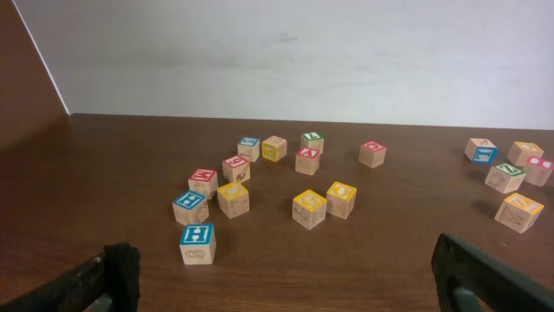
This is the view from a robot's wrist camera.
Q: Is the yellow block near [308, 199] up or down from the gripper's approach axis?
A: down
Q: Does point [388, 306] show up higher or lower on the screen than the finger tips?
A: lower
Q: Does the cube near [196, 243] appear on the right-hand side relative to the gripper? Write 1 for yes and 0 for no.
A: 0
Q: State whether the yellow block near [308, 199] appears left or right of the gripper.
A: right
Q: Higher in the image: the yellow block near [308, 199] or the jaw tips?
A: the yellow block near [308, 199]
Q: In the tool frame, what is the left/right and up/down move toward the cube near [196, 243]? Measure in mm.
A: left 81 mm, then down 132 mm
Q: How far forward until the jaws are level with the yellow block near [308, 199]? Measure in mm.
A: approximately 214 mm
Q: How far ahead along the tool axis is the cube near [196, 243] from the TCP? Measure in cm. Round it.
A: approximately 14 cm
